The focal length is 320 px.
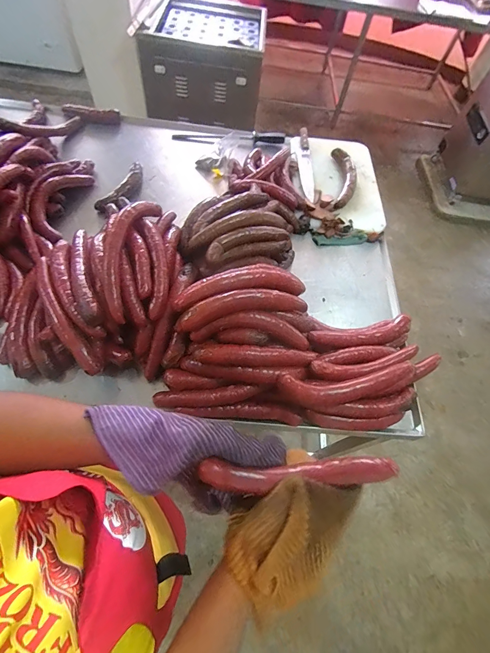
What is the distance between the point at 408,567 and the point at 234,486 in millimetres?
1351

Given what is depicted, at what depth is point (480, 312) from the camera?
1965 mm

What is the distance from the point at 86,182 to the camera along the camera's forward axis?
99.3 centimetres

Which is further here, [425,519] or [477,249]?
[477,249]

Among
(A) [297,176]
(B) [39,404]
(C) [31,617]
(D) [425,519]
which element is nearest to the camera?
(C) [31,617]

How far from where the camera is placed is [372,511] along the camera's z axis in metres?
1.407

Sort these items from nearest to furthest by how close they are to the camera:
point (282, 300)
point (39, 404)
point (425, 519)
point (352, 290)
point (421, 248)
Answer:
point (39, 404)
point (282, 300)
point (352, 290)
point (425, 519)
point (421, 248)

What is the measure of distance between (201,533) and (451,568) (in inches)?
40.43

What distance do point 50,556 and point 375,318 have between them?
832 mm

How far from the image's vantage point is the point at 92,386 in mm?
750

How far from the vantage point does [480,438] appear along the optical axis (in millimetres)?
1635

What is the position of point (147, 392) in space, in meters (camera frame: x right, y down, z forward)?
(-0.228, 0.153, 0.755)

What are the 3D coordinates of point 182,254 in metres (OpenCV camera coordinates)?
(-0.155, -0.177, 0.799)

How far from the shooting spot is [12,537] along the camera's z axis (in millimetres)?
284

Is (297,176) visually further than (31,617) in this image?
Yes

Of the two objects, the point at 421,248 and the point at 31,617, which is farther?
the point at 421,248

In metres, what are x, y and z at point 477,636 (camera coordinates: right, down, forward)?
(0.884, 1.179, 1.231)

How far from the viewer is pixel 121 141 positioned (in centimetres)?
112.9

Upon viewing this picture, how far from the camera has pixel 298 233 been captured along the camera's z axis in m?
1.018

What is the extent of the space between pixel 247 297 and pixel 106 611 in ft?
1.681

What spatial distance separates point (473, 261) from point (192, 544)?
93.97 inches

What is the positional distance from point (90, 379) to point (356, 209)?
36.71 inches

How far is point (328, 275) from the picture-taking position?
3.187 feet
